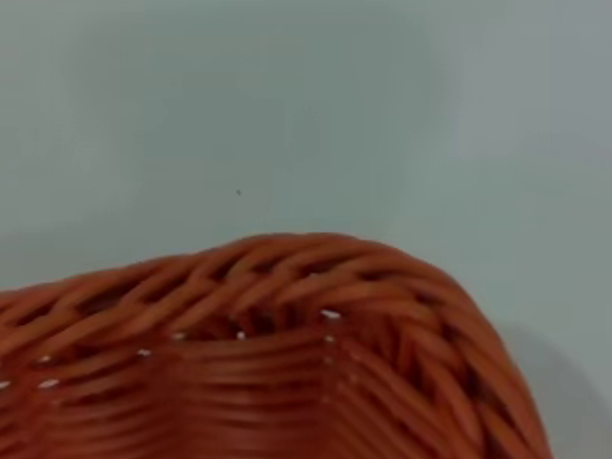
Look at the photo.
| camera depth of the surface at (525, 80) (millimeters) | 325 |
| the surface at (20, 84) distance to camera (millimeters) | 325 |
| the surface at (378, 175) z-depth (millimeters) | 312 |
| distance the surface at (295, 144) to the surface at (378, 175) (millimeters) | 24 |
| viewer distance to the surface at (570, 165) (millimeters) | 314 |
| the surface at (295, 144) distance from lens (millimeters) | 316 |
